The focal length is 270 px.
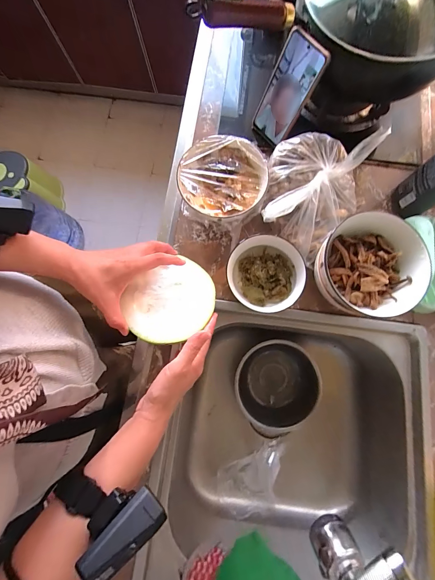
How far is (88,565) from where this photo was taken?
24.3 cm

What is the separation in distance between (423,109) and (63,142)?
5.208 ft

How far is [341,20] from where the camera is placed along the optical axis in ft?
1.520

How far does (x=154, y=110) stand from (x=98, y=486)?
1.648 meters

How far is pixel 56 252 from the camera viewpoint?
0.336 m

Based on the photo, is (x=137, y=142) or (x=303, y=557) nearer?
(x=303, y=557)

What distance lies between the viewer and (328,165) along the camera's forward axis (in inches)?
16.75

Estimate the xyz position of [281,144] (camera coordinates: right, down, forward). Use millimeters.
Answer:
(112, -256, 444)

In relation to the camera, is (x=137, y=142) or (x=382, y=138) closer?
(x=382, y=138)

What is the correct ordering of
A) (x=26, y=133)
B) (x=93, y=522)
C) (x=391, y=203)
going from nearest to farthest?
(x=93, y=522) < (x=391, y=203) < (x=26, y=133)

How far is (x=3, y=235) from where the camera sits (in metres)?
0.293

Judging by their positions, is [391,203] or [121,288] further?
[391,203]

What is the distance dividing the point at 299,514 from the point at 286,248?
515 mm

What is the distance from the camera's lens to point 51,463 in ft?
1.111

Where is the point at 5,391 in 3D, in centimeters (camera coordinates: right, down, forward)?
(-17.3, 8.1, 23.8)

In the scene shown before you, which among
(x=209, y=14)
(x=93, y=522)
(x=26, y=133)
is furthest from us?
(x=26, y=133)

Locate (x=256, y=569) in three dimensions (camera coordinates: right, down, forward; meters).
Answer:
(0.057, 0.391, 0.415)

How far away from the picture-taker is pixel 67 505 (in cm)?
27.8

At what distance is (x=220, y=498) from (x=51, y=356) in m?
0.453

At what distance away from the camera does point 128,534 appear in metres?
0.257

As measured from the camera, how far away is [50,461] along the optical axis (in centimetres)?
33.6

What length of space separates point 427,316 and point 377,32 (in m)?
0.455

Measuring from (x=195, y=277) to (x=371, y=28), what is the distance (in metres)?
0.435
